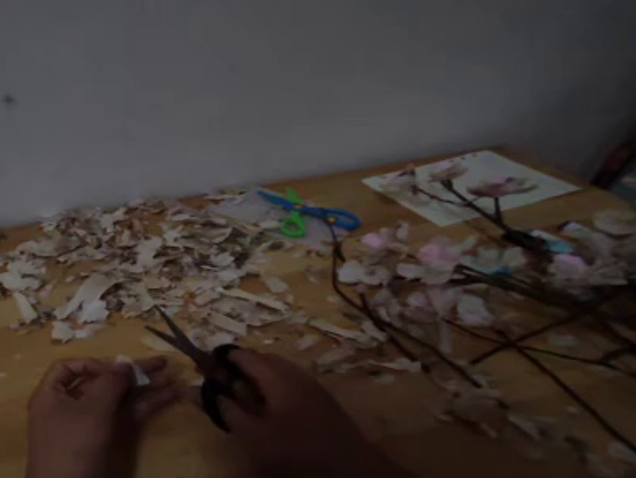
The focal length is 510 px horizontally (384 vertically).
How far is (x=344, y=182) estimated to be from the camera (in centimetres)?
71.7

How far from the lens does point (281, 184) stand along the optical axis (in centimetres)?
70.2

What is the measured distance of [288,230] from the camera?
59.6 cm

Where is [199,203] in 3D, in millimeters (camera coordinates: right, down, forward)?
(-143, -59, 629)

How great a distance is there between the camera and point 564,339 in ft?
1.71

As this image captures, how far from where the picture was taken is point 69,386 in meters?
0.32

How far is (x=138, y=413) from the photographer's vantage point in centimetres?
33.0

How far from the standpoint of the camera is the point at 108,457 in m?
0.27

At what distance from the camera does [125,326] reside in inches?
17.35

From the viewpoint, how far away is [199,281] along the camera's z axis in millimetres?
503
